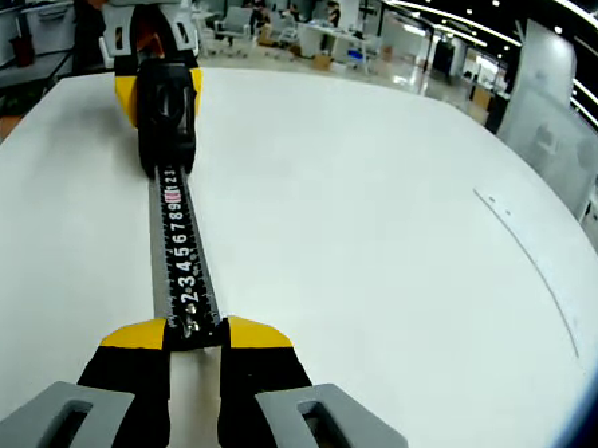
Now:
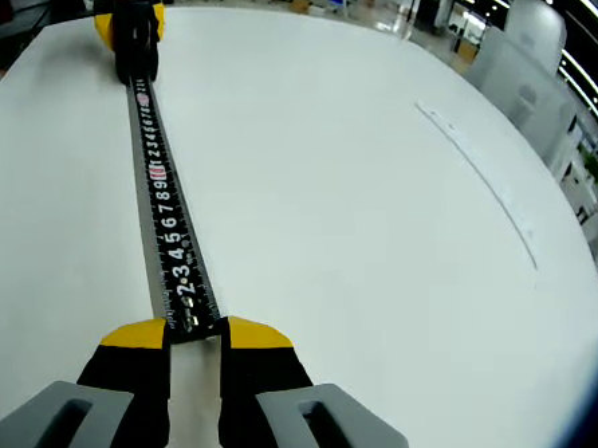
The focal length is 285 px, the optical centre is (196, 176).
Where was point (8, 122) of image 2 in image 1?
[0, 210]
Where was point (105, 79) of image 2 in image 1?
[125, 157]
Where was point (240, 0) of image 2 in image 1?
[263, 57]
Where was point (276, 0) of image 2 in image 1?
[299, 57]
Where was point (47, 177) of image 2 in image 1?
[42, 319]
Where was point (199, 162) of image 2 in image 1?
hidden
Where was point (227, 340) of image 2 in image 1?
on the gripper
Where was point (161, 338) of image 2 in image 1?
on the gripper
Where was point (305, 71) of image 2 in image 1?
[364, 157]
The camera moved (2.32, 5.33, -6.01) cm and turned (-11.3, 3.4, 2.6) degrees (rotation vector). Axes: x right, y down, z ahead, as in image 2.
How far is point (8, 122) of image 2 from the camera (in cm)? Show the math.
In image 1: (0, 210)
Lens distortion: too large to triangulate
Estimated depth ~ 24.1 cm
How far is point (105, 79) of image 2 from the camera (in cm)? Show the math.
In image 1: (125, 157)
Lens distortion: too large to triangulate
Estimated depth ~ 30.3 cm
